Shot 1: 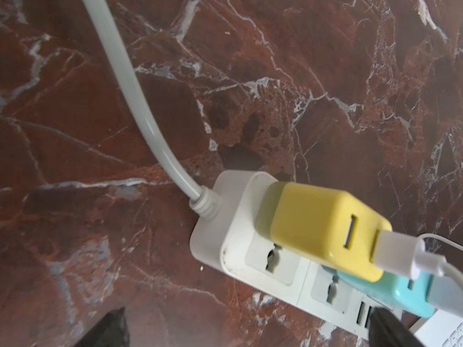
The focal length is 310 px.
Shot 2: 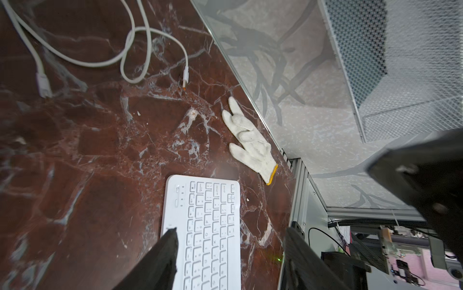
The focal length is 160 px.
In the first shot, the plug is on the right.
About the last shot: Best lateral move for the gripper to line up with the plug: left.
